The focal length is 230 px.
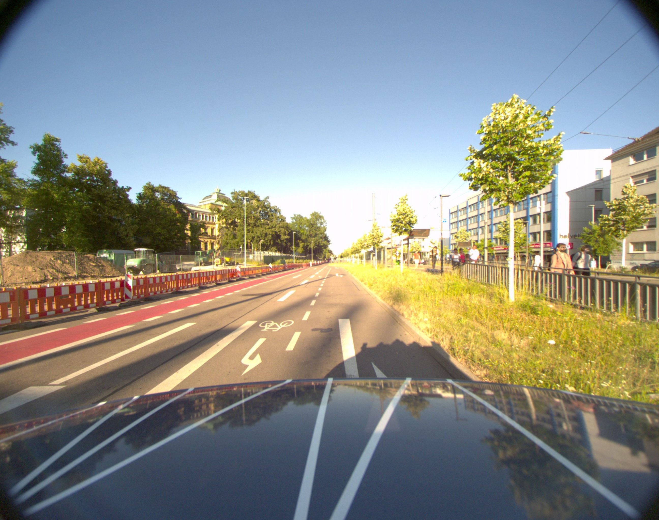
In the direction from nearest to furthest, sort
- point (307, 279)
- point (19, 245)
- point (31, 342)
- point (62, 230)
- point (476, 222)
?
point (31, 342) < point (307, 279) < point (62, 230) < point (19, 245) < point (476, 222)

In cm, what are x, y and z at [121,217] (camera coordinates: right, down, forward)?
(-3419, -735, 3782)

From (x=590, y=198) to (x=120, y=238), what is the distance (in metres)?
78.2

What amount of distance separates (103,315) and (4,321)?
2.29 metres

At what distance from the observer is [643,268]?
47.6ft

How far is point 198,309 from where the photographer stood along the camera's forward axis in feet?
28.0

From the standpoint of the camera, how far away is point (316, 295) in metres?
10.9

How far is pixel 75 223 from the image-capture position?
30769mm

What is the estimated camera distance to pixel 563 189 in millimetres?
38493

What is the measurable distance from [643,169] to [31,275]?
58.5 metres

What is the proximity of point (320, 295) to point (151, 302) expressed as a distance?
757 centimetres

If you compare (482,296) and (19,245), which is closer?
(482,296)

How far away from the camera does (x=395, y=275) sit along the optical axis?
1611 centimetres

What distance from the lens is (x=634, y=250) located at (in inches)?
1138

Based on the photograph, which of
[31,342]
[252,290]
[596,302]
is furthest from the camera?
[252,290]

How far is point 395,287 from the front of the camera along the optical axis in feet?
37.0

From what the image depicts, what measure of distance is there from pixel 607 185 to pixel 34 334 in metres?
64.2

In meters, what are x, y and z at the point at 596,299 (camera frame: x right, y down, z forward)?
(5.87, 0.81, 5.12)

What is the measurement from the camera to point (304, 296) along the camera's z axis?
10770 mm

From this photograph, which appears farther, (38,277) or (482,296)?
(38,277)

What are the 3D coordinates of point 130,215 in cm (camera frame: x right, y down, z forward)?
(-3653, -858, 4209)

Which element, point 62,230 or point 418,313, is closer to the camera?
point 418,313

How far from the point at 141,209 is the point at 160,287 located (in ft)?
143
